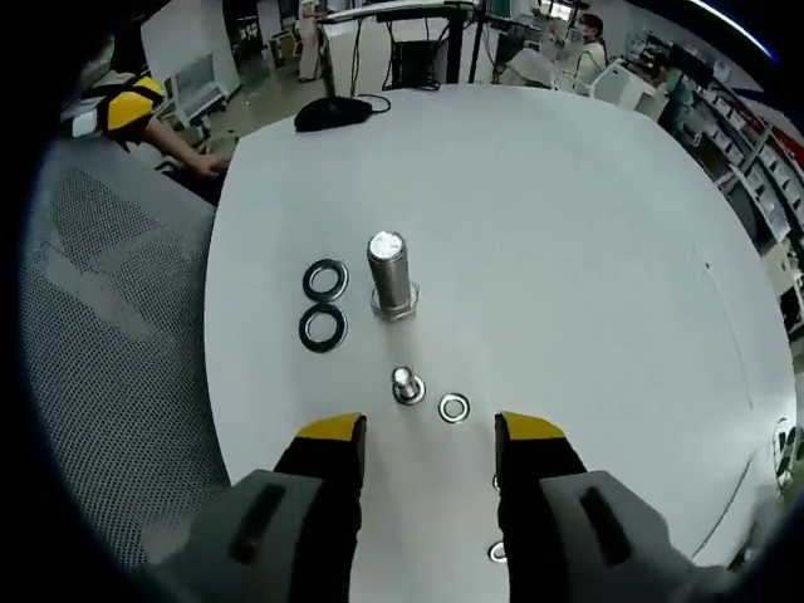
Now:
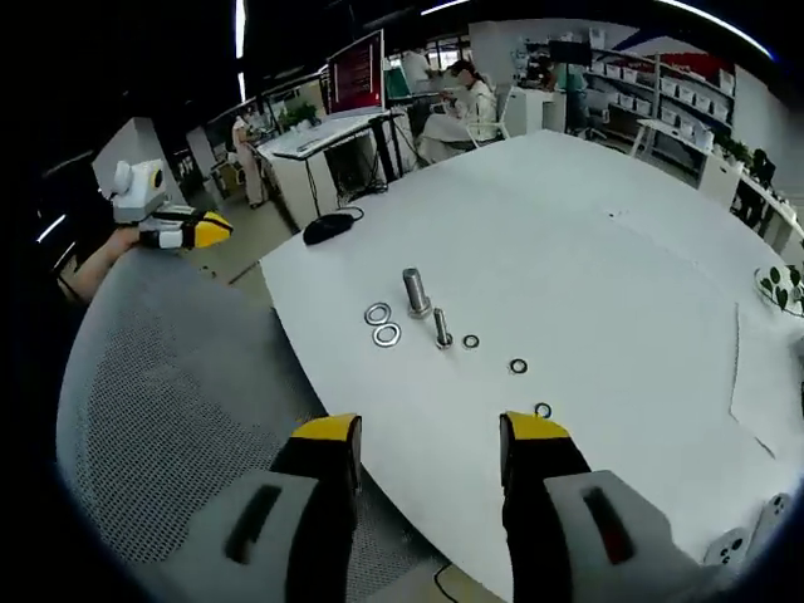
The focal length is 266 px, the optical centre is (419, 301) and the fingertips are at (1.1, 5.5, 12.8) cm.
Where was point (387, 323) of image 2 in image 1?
[334, 302]
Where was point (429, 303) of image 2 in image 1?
[414, 298]
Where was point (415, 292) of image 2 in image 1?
[389, 283]
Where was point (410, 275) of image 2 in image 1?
[387, 261]
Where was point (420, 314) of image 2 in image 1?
[389, 314]
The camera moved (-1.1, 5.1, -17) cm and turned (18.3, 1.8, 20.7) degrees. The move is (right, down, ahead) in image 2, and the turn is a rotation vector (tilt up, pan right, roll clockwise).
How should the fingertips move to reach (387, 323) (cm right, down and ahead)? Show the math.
Match in image 1: (334, 302)
Lens distortion: small
Without the rotation = (334, 302) rotated by (-18.3, -1.8, -20.7) degrees = (341, 424)
Parallax in y = 424 - 323 = 101 px
Pixels from centre = 424 - 301 = 123 px
Depth = (focal length * move down - pixels from centre * move ahead) / parallax = (266 * 5.1 - 123 * (-17)) / 101 = (1356.6 - (-2091)) / 101 = 3447.6 / 101 = 34.1 cm
Right of the camera = (x - centre x) * depth / focal length = (387 - 419) * 34.1 / 266 = -4.1 cm
Down from the camera = (y - centre y) * depth / focal length = (323 - 301) * 34.1 / 266 = 2.8 cm
From the fingertips = (right, down, depth) - fingertips = (-4.1, 2.8, 34.1) - (1.1, 5.5, 12.8) = (-5.2, -2.7, 21.3) cm
Is that point where the fingertips would close? no
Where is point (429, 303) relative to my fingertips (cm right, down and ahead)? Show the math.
Match in image 1: (414, 298)
Lens distortion: small
Without the rotation = (414, 298) rotated by (-18.3, -1.8, -20.7) degrees = (420, 387)
Parallax in y = 387 - 303 = 84 px
Pixels from centre = 387 - 301 = 86 px
Depth = (focal length * move down - pixels from centre * move ahead) / parallax = (266 * 5.1 - 86 * (-17)) / 84 = (1356.6 - (-1462)) / 84 = 2818.6 / 84 = 33.6 cm
Right of the camera ~ 1.1 cm
Down from the camera ~ 0.3 cm
From the fingertips = (right, down, depth) - fingertips = (1.1, 0.3, 33.6) - (1.1, 5.5, 12.8) = (0.0, -5.2, 20.8) cm
Is that point where the fingertips would close? no
